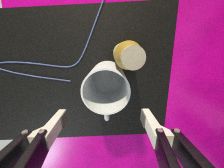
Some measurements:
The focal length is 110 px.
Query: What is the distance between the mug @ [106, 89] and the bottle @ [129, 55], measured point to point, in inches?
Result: 6.7 in
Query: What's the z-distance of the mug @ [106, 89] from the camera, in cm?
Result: 29.6 cm
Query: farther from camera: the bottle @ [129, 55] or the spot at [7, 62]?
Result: the spot at [7, 62]
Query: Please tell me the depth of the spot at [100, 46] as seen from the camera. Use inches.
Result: 10.5 in
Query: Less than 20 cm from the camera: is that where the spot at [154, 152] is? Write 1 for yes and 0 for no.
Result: 0
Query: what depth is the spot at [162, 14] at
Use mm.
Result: 247 mm
